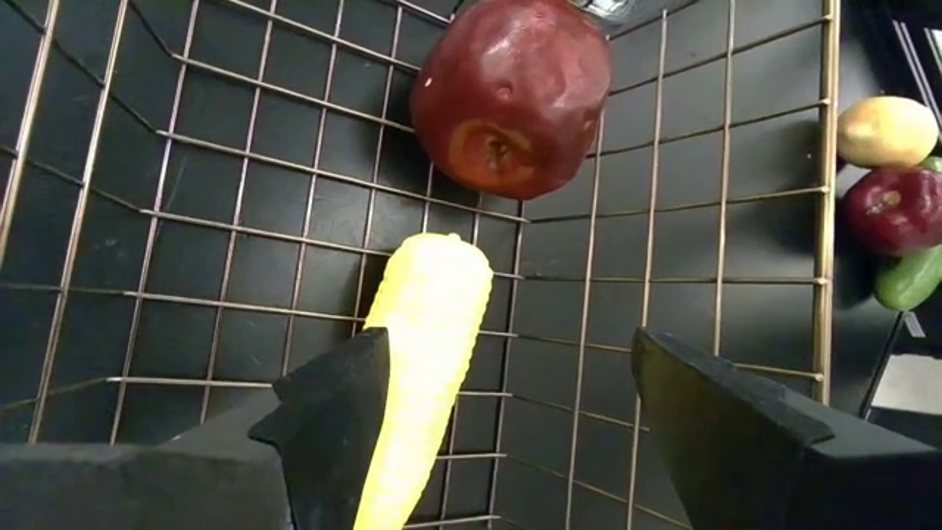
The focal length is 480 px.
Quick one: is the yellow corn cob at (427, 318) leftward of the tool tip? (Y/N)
Y

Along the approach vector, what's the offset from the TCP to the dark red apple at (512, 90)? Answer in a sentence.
The dark red apple at (512, 90) is 7 centimeters ahead.

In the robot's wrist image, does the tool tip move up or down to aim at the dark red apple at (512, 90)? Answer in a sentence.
Shift up.

